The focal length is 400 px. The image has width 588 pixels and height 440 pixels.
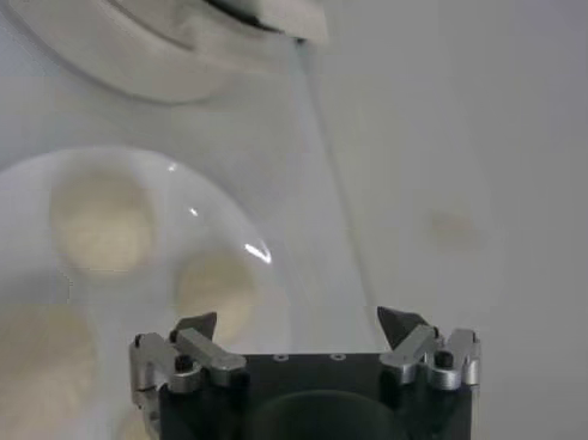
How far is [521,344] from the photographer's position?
0.47 metres

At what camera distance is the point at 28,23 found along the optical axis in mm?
315

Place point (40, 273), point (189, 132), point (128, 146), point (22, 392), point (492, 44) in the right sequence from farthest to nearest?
point (492, 44) → point (189, 132) → point (128, 146) → point (40, 273) → point (22, 392)

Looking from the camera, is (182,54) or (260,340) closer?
(182,54)

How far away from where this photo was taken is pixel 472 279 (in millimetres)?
498

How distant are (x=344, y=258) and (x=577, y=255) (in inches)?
10.43

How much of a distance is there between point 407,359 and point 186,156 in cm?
31.9

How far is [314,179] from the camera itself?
55.1 centimetres

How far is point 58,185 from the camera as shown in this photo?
11.29 inches

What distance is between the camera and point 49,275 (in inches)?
10.91

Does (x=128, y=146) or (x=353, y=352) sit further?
(x=353, y=352)

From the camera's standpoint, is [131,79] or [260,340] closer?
[131,79]

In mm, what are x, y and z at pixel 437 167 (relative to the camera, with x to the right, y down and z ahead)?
(185, -67, 516)

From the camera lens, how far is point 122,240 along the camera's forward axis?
0.32 m

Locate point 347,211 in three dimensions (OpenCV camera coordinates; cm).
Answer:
(7.9, -1.3, 58.8)

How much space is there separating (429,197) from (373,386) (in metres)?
0.42

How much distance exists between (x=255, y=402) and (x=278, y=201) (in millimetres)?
361

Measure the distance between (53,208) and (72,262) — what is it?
0.139 ft

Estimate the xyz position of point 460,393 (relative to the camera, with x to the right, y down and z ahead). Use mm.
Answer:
(61, 64, 145)

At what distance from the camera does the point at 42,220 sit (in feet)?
0.92

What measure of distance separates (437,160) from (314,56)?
10.36 inches

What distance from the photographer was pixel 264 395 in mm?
138

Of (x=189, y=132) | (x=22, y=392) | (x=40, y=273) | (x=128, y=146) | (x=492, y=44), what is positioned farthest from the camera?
(x=492, y=44)
